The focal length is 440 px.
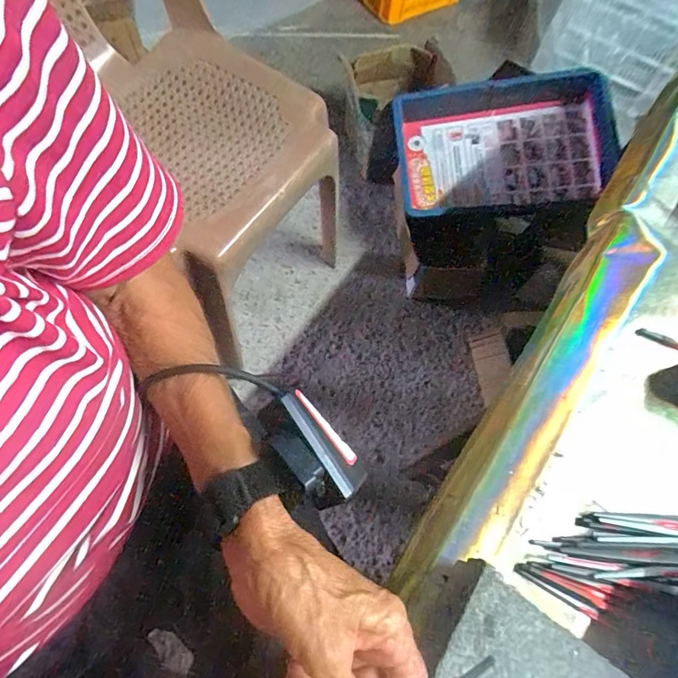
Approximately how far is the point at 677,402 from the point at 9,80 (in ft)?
1.564

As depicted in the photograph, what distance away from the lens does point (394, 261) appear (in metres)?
1.014

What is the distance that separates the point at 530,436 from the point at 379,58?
959mm

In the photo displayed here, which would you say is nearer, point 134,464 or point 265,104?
point 134,464

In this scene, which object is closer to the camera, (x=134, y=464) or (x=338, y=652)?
(x=338, y=652)

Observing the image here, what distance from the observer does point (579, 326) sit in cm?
41.5

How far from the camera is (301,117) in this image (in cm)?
65.0

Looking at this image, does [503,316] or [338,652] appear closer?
[338,652]

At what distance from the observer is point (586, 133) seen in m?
0.872

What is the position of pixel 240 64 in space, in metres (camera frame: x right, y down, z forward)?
(-0.154, -0.428, 0.686)

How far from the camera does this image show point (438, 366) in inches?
37.28

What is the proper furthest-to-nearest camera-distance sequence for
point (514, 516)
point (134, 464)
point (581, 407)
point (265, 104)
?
point (265, 104) > point (581, 407) > point (514, 516) > point (134, 464)

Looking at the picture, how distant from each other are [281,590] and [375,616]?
4.8 cm

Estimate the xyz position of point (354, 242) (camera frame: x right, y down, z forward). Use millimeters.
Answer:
(37, -228, 1043)

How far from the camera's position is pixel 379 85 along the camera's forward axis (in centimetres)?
107.8

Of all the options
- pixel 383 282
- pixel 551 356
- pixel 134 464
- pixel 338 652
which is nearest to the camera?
pixel 338 652

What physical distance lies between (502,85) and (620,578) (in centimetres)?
89.4

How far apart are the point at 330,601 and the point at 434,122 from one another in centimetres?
97.5

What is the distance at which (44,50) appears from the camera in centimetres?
16.8

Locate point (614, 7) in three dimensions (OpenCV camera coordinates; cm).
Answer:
(66.3, -79.6, 105.8)

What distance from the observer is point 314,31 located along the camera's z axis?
46.90 inches

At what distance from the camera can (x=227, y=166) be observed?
2.071ft

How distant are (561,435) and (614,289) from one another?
16.6 centimetres
